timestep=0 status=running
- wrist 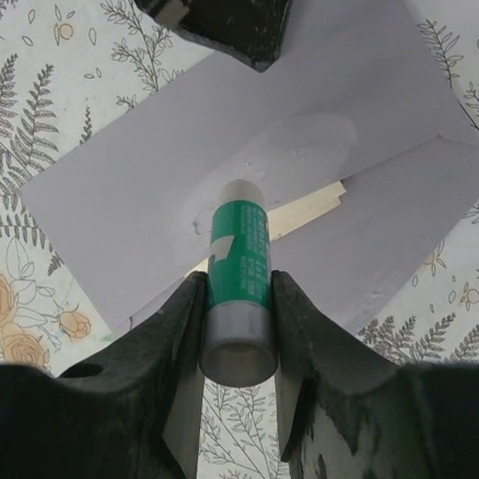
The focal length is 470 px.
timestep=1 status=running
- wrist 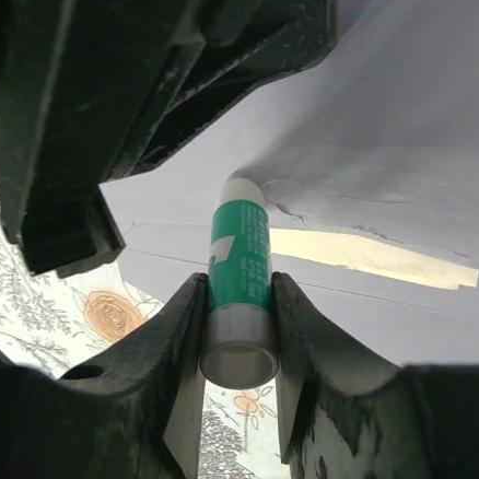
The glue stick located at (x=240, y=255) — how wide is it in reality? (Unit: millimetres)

17 millimetres.

